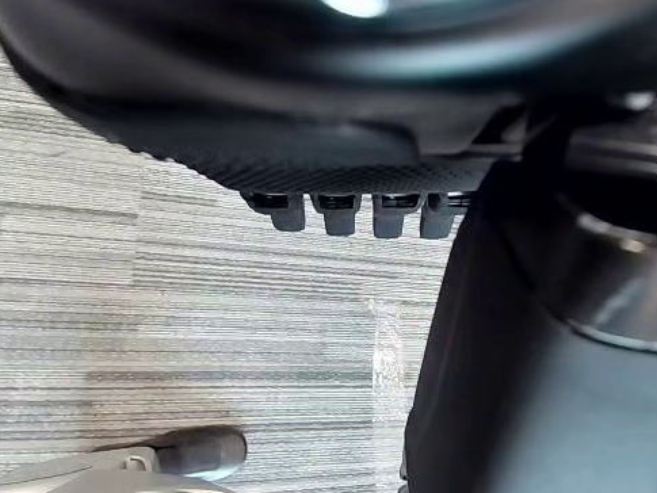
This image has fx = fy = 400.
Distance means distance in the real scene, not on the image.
Euclidean distance the spot at pixel (159,377) to the spot at pixel (612,141): 575 mm
the spot at pixel (442,463) depth from viewpoint: 44 mm
closer: the spot at pixel (159,377) or the spot at pixel (612,141): the spot at pixel (612,141)
the spot at pixel (22,367) camera depth: 511 mm
point-to-point distance the spot at pixel (210,389)–the spot at pixel (583,31): 568 mm
which farther the spot at pixel (161,179) vs the spot at pixel (583,31): the spot at pixel (161,179)
